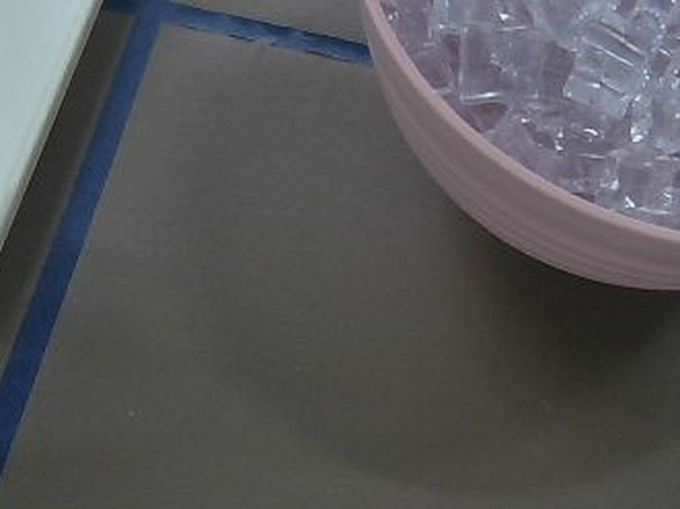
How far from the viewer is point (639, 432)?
1.015 feet

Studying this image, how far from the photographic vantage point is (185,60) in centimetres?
36.1

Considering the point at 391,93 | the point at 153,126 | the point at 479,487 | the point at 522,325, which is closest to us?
the point at 391,93

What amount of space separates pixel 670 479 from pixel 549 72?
13.7 cm

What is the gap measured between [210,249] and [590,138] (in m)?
0.13

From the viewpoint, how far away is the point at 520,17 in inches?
11.88

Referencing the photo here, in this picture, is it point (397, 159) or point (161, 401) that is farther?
point (397, 159)

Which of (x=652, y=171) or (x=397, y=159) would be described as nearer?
(x=652, y=171)

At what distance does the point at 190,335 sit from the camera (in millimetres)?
314

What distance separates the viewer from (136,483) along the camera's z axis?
292 millimetres

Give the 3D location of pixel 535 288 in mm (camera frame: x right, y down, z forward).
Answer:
(68, 12, 330)

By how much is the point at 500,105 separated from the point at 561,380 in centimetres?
9.4

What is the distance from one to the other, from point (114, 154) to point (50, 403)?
0.297ft

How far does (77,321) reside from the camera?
31.3 cm

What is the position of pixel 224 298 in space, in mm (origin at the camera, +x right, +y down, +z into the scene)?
(-38, 15, 320)

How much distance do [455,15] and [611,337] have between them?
0.12m

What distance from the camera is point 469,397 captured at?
0.31m

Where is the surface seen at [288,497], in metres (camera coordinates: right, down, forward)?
(-0.016, 0.074, 0.293)

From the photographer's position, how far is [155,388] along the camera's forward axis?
1.002ft

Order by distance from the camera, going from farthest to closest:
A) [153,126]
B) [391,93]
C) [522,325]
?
1. [153,126]
2. [522,325]
3. [391,93]

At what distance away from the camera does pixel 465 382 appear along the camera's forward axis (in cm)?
31.3

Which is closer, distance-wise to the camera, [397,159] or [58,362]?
[58,362]

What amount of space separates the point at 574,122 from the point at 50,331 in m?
0.18
